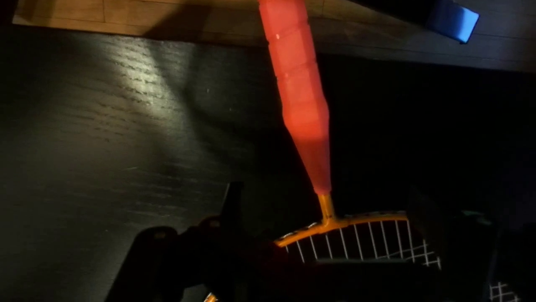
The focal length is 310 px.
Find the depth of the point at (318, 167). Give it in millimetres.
185 mm.
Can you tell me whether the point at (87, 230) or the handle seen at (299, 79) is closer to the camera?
The handle seen at (299, 79).
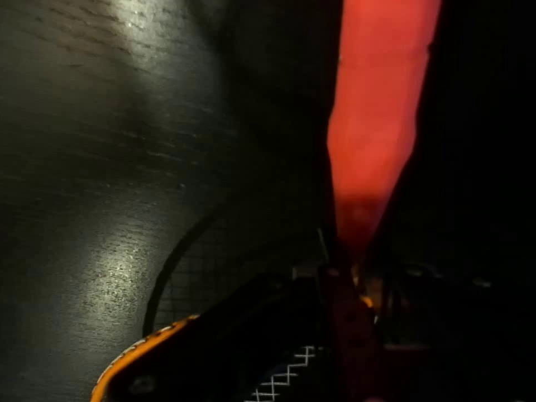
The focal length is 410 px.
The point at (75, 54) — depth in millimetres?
195 mm.
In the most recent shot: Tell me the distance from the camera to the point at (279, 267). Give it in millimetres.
245 mm.
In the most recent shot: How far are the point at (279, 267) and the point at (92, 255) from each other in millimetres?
113 mm.
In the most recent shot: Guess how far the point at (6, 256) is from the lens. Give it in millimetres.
255 mm.
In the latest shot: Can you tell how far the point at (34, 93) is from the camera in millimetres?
206 mm.
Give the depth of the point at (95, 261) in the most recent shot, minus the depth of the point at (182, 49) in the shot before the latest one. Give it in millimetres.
68 mm.
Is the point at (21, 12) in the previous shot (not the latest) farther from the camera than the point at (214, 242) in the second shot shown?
Yep.
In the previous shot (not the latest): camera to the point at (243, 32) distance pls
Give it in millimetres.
889 mm.
